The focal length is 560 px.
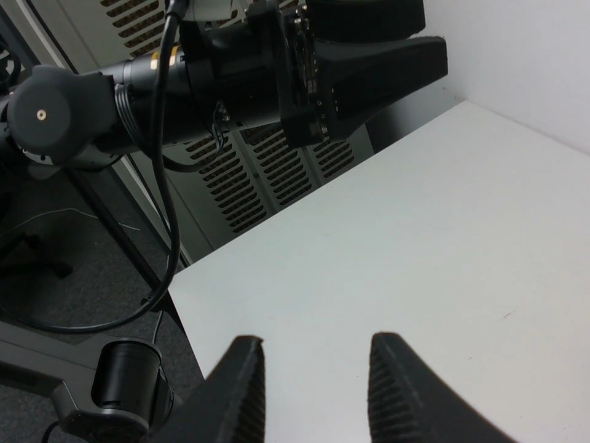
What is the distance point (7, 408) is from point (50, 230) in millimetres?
1058

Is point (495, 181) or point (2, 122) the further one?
point (495, 181)

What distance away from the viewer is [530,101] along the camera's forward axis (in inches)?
33.07

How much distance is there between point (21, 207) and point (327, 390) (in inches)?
113.41

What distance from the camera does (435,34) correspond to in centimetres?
96.5

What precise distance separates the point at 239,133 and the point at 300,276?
0.365m

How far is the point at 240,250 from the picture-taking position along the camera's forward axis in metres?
0.896

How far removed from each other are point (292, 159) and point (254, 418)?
103.0cm

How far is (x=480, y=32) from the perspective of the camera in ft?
2.810

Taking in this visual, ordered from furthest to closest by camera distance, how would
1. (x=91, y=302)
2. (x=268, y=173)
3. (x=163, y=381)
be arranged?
(x=91, y=302), (x=268, y=173), (x=163, y=381)

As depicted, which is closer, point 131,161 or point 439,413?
point 439,413

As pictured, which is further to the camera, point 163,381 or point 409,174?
point 409,174

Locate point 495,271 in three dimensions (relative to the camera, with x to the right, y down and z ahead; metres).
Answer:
(0.248, 0.061, 0.690)

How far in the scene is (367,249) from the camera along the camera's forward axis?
2.612ft

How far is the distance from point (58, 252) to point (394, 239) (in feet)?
7.138

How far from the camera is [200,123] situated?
13.39 inches

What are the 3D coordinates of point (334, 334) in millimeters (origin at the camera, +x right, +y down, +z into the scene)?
(50, 143, 703)

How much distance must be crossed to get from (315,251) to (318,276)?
54 millimetres

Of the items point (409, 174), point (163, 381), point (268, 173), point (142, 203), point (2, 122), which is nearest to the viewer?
point (2, 122)

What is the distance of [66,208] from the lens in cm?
285.4

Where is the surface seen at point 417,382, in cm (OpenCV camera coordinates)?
(2.0, 2.7, 9.2)

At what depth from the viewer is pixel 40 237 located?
270.9 centimetres

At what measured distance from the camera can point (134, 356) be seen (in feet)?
1.866
